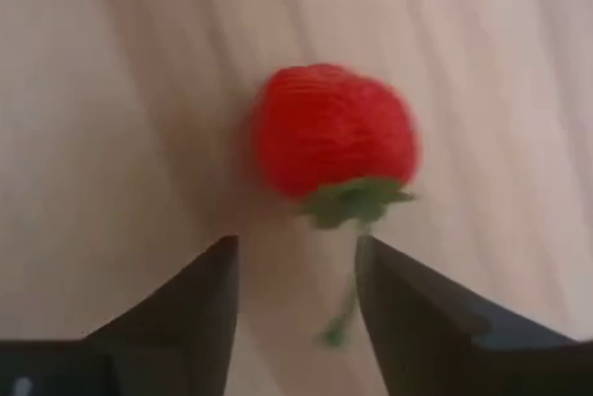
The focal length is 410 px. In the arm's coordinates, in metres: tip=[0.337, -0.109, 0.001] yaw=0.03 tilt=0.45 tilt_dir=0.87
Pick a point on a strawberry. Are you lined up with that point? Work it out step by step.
Strawberry: pixel (334, 131)
Where the gripper would land: (280, 237)
Offset right in the image ≈ 0.001 m
Offset up in the image ≈ 0.029 m
Image right, in the arm's axes = (cos(yaw), sin(yaw)) = (cos(0.03), sin(0.03)) = (1.000, 0.030)
Image up, in the arm's axes = (-sin(yaw), cos(yaw)) = (-0.030, 1.000)
Move = offset right × image right + offset up × image up = 0.001 × (1.000, 0.030) + 0.029 × (-0.030, 1.000) = (0.000, 0.029) m
Target = tip + move = (0.337, -0.109) + (0.000, 0.029) = (0.337, -0.080) m
Length of the move = √(0.000² + 0.029²) = 0.029 m
Lined up (within 0.02 m)? 0.029 ≥ 0.02, so no
